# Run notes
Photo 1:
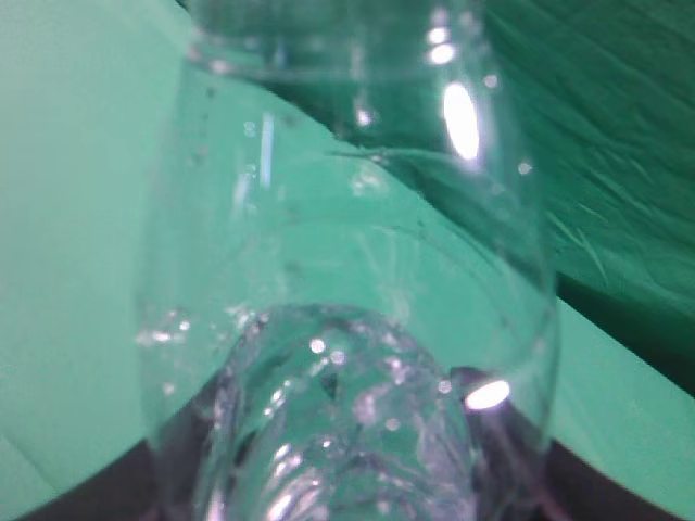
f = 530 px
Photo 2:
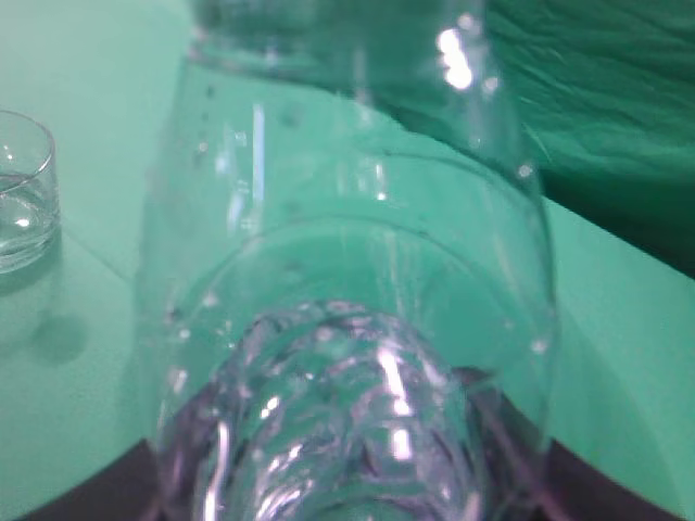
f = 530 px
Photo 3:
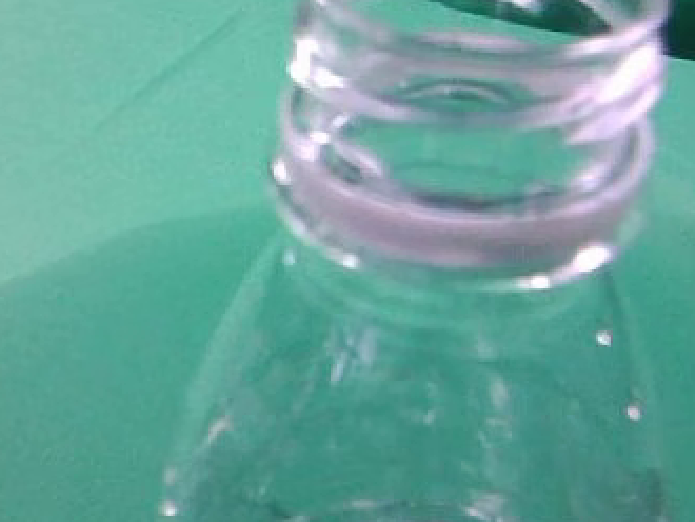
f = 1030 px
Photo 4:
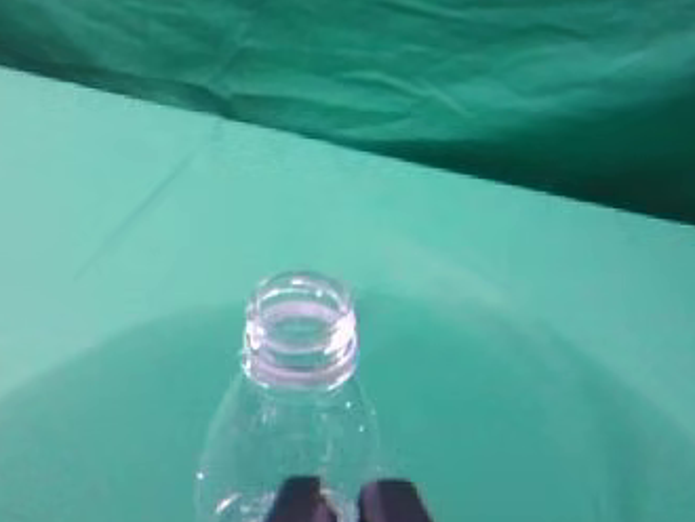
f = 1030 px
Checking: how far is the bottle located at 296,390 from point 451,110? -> 0.446 m
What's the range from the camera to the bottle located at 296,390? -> 0.282 m
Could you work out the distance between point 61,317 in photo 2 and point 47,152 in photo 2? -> 0.109 m
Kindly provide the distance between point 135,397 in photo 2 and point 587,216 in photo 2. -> 0.468 m
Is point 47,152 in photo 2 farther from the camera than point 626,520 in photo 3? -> Yes
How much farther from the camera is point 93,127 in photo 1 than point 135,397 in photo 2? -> 0.104 m
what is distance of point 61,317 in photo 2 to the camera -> 0.346 m
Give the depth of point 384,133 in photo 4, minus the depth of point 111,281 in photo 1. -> 0.382 m
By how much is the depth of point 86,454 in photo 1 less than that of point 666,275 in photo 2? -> 0.225 m
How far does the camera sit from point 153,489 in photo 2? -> 0.070 m
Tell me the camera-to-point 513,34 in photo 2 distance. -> 0.534 m
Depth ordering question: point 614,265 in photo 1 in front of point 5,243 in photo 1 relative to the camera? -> No
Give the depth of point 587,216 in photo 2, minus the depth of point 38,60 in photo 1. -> 0.113 m
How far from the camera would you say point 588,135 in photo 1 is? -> 0.425 m
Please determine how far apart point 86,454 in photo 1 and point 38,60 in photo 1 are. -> 0.342 m
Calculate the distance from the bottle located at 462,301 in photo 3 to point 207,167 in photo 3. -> 0.115 m
